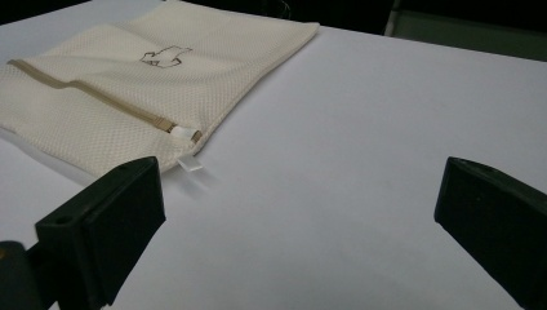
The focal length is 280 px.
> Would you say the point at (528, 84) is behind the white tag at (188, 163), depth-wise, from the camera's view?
Yep
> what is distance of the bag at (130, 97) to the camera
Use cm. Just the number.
26.1
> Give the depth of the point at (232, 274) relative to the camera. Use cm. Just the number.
16.2
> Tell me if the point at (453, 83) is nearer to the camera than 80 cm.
Yep
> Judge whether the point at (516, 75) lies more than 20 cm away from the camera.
Yep
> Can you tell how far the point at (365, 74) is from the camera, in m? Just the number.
0.332
